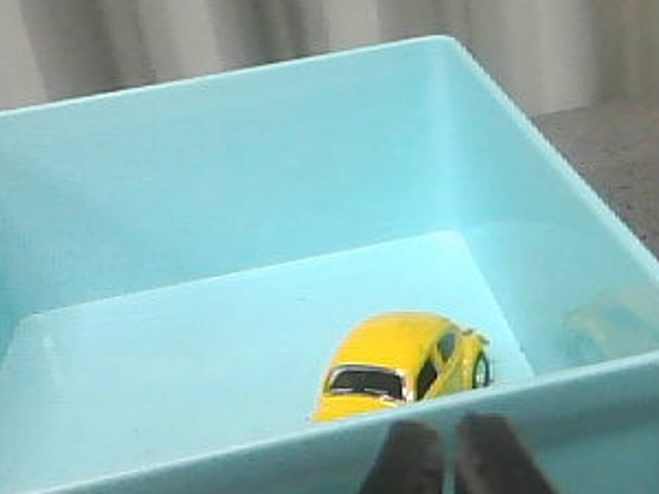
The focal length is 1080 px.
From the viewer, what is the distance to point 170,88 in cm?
51.0

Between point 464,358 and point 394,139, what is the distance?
0.166 metres

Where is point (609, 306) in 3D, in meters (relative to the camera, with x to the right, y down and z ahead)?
(0.080, 0.017, 0.304)

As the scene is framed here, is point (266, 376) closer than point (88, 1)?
Yes

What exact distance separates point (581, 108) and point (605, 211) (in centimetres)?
42.4

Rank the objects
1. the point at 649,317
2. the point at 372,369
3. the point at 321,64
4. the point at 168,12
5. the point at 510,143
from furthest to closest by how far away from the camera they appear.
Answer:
the point at 168,12
the point at 321,64
the point at 510,143
the point at 372,369
the point at 649,317

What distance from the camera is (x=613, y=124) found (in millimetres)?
674

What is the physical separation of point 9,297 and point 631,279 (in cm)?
34.3

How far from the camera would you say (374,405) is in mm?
354

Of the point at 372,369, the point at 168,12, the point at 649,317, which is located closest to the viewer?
the point at 649,317

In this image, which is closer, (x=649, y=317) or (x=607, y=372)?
(x=607, y=372)

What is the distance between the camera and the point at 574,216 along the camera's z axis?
32.7 centimetres

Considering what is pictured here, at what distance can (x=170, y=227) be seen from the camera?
21.05 inches

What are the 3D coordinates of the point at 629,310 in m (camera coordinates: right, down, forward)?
(0.081, 0.017, 0.286)

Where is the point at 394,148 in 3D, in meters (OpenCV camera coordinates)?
(0.032, -0.049, 0.531)

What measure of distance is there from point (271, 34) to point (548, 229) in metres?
0.389

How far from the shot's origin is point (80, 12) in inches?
27.07

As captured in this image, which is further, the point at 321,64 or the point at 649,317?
the point at 321,64

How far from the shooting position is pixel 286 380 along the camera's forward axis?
1.461ft

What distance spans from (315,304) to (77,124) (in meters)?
0.136

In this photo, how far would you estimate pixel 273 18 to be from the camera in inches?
27.83

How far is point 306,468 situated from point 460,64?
28.6 centimetres

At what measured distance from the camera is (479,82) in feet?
1.443
